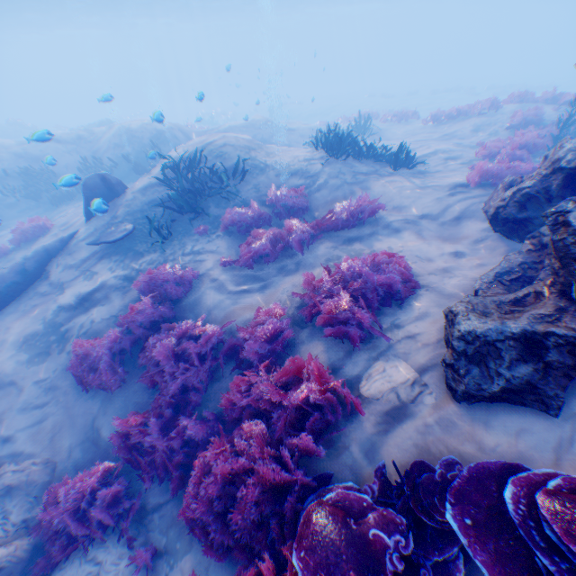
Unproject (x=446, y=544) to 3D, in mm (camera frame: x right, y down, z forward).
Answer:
(1458, 2349, 2643)

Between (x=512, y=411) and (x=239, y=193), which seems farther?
(x=239, y=193)

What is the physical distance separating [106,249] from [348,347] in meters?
7.50

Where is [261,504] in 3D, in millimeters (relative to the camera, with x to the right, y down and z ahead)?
(-311, 2532, 3369)

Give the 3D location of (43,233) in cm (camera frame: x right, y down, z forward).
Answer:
(-931, -208, 1098)

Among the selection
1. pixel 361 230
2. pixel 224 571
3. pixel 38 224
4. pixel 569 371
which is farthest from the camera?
pixel 38 224

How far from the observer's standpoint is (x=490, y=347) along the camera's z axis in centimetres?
329

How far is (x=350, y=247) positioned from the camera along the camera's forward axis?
277 inches

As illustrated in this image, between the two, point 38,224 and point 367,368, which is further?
point 38,224

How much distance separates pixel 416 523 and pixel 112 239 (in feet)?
29.3

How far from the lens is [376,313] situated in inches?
204

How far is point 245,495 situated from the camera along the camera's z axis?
340 centimetres

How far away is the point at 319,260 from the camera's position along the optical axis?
6805 mm

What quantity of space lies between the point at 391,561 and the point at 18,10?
2232 inches

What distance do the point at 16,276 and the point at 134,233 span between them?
3.58 meters

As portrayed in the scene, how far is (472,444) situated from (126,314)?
22.2ft

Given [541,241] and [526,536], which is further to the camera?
[541,241]

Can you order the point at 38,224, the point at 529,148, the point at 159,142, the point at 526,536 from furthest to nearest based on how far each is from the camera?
the point at 159,142
the point at 38,224
the point at 529,148
the point at 526,536

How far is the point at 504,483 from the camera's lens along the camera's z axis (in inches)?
98.4

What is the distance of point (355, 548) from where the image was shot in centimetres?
255

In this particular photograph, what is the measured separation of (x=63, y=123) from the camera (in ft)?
172

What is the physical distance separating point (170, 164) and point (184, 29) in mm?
74533

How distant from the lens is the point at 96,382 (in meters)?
5.80
